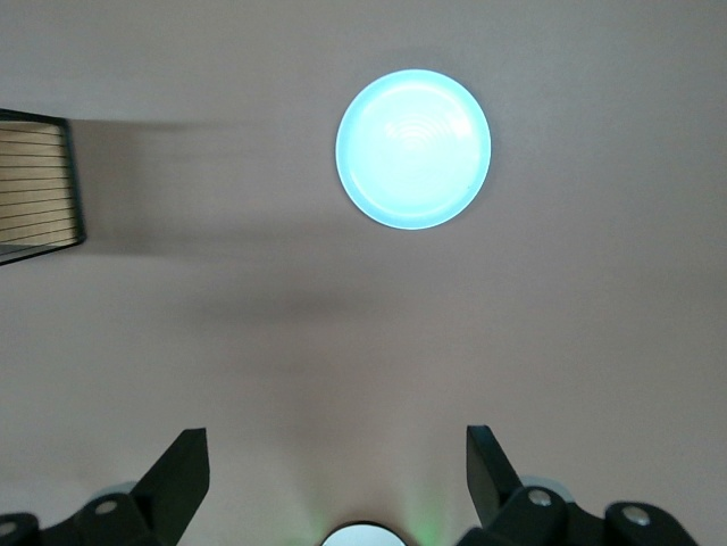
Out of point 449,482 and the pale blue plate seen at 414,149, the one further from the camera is point 449,482.
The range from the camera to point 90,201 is 573 millimeters.
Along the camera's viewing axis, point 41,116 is 512 millimeters out.
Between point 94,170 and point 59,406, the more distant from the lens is point 59,406.
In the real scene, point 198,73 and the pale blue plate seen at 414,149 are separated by 277 millimeters, point to point.
